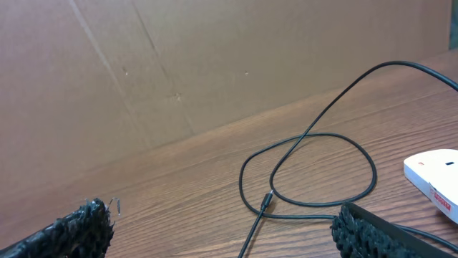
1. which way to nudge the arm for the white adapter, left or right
Right.
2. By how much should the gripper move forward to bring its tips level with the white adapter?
6.1 inches.
